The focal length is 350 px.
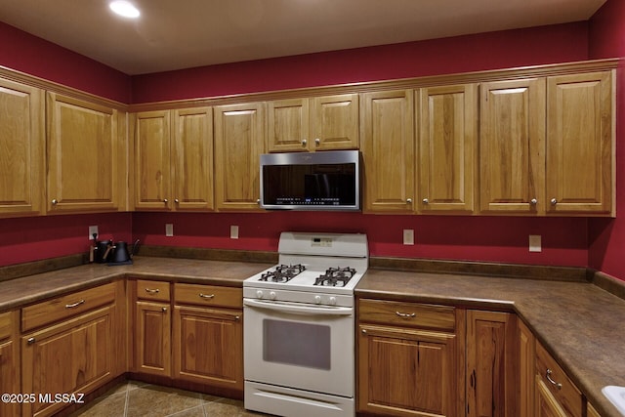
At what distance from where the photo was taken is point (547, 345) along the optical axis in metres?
1.38

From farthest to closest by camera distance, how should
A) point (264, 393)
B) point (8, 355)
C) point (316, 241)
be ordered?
1. point (316, 241)
2. point (264, 393)
3. point (8, 355)

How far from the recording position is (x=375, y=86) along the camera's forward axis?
244 centimetres

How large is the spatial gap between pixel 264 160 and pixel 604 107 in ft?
7.09

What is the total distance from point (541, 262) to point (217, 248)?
8.47 ft

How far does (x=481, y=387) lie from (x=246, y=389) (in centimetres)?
148

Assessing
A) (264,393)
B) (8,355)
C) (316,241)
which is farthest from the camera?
(316,241)

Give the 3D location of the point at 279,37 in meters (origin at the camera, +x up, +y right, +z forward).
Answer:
(1.29, -0.25, 2.64)

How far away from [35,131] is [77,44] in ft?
2.93

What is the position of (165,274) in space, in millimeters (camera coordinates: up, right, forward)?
(-494, -1093, 2590)

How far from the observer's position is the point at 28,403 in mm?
2000

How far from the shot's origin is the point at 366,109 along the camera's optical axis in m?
2.46

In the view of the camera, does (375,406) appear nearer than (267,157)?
Yes

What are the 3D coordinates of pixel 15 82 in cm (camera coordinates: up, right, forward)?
(79, -186, 218)

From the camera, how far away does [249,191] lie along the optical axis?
108 inches

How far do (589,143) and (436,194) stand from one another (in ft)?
2.97

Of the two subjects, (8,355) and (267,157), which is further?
(267,157)

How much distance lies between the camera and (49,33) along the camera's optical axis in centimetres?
255

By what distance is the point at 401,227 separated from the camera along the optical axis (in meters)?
2.72

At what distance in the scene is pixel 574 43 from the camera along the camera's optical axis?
2.37 meters

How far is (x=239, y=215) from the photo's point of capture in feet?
10.3

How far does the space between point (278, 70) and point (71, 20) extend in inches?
58.6

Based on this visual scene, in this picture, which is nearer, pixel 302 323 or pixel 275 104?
pixel 302 323
